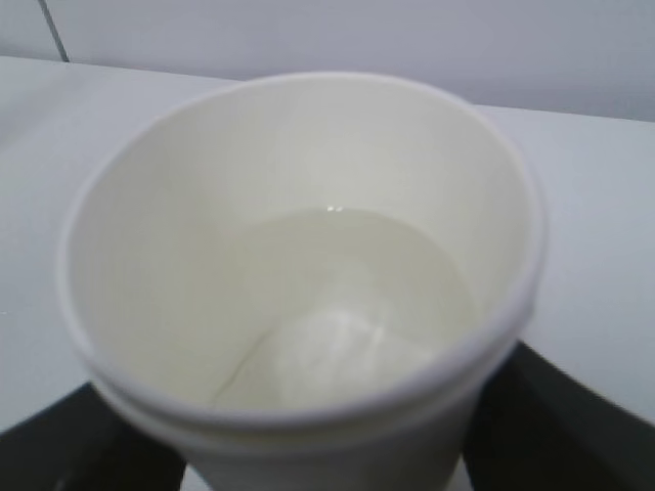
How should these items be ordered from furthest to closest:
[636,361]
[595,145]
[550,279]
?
[595,145]
[550,279]
[636,361]

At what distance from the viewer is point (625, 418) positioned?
0.07 m

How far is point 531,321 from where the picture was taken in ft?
0.51

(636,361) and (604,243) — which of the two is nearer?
(636,361)

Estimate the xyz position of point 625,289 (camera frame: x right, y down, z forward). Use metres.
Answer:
(0.096, 0.020, 0.164)

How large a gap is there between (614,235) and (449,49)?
0.14 meters

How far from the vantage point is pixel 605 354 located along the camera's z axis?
14.6 cm

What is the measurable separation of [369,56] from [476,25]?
0.06 metres

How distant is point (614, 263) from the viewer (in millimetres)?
173

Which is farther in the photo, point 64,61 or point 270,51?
point 64,61

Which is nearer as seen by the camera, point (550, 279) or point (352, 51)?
point (550, 279)

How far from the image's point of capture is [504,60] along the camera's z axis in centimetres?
26.6

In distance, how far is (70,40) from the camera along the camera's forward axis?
1.245ft

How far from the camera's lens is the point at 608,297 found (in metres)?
0.16

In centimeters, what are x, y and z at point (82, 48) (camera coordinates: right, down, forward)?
(-18.5, -13.4, 38.0)

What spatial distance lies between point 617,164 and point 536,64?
0.07m

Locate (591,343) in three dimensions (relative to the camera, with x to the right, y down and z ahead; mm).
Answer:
(77, 34, 150)

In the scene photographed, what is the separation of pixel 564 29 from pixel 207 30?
0.21m

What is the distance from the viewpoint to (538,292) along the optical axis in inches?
6.54

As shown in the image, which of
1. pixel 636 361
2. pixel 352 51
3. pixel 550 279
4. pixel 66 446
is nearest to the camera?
pixel 66 446

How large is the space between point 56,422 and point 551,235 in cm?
16.8

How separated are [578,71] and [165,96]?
238 millimetres

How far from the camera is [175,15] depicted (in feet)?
1.08
